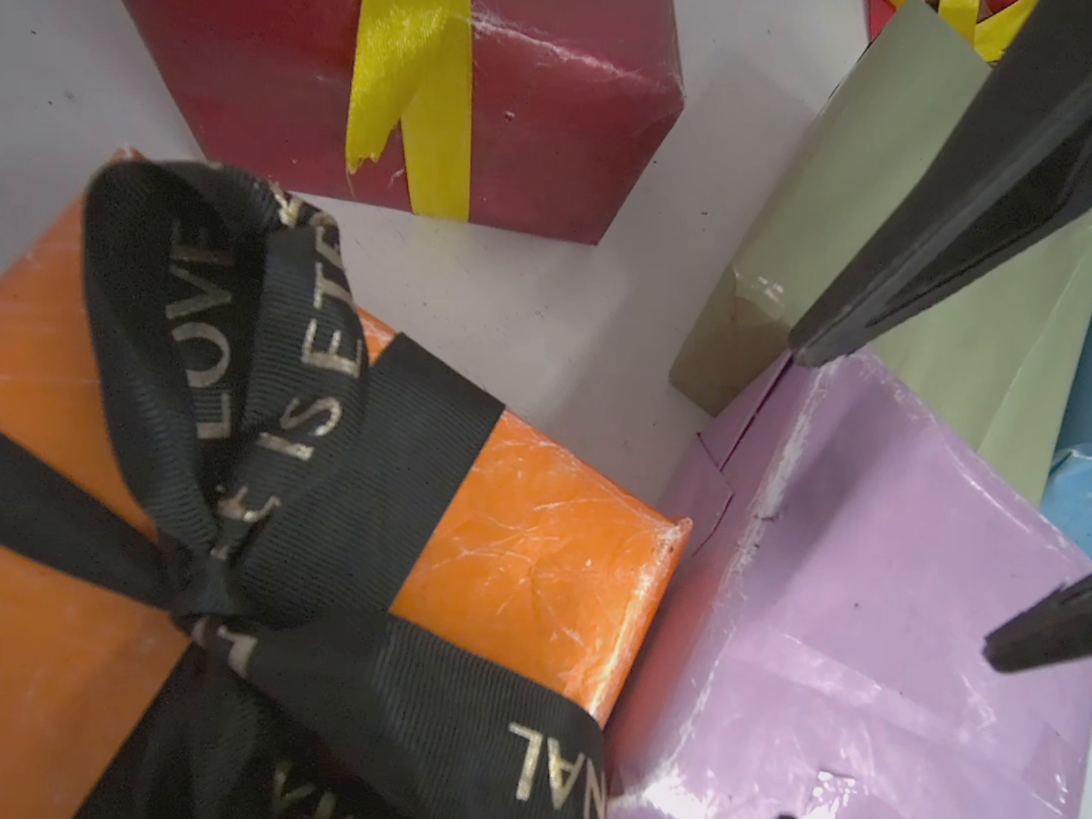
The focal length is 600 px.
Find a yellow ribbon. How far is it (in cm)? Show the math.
Location: (411, 85)
Endpoints: (354, 69), (471, 73)
Apparent span = sqrt((471 - 354)^2 + (73 - 69)^2) = 117 px
True span ≈ 3.0 cm
Distance from the camera = focal length * true span / apparent span = 600 * 3.0 / 117 = 15.4 cm
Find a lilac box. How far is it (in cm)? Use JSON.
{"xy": [814, 695], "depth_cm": 14.9}
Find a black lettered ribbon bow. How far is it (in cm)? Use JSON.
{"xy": [298, 455], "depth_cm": 10.7}
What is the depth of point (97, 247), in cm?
9.4
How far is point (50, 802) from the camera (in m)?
0.09
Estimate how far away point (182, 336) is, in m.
0.11
